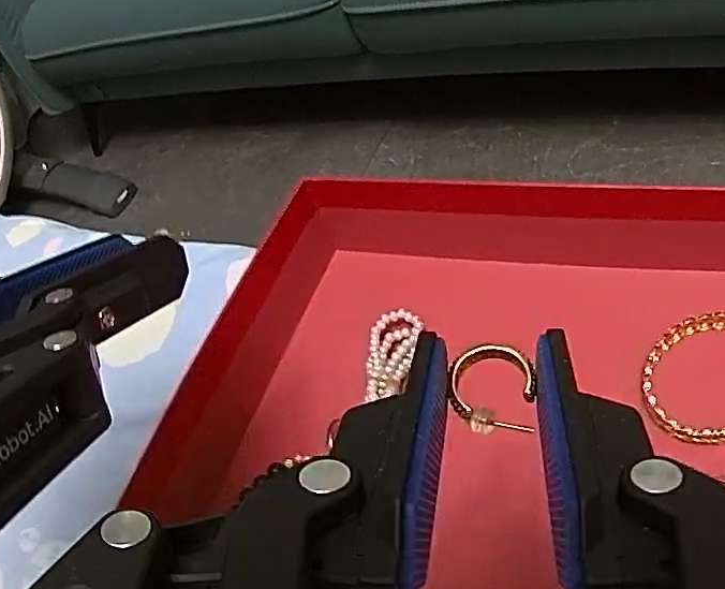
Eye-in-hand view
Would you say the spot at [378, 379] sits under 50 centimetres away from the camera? Yep
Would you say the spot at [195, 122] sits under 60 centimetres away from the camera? Nope
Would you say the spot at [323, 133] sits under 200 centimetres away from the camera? Yep
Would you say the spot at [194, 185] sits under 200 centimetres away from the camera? Yep
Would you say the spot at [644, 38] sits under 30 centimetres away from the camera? Nope
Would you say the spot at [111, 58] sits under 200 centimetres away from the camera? Yep
